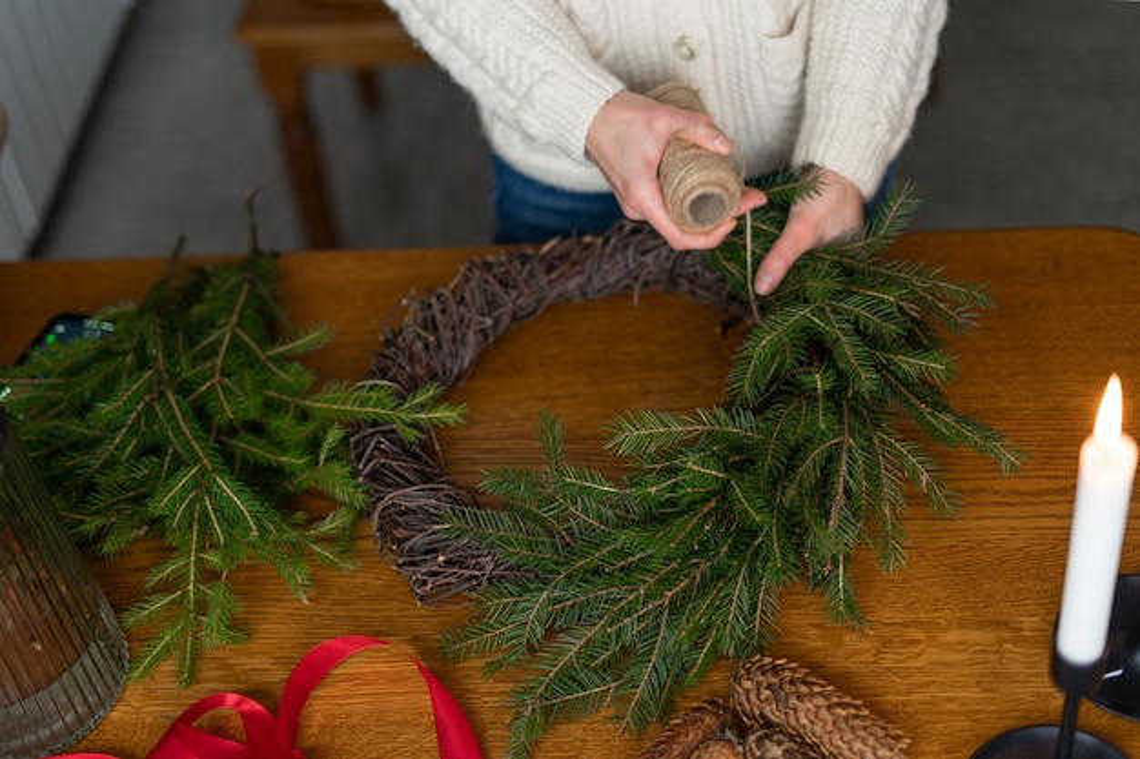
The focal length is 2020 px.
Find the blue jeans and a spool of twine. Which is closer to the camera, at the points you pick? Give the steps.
Blue jeans: at (565, 208), depth ≈ 176.2 cm
Spool of twine: at (694, 172), depth ≈ 139.6 cm
Compare the depths: 139.6 < 176.2
Closer: spool of twine
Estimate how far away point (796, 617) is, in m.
1.33
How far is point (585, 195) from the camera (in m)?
1.75
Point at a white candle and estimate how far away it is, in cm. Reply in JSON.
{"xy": [1097, 532], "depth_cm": 106.6}
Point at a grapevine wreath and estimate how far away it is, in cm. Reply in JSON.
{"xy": [685, 475], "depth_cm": 131.1}
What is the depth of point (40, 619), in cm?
125.9
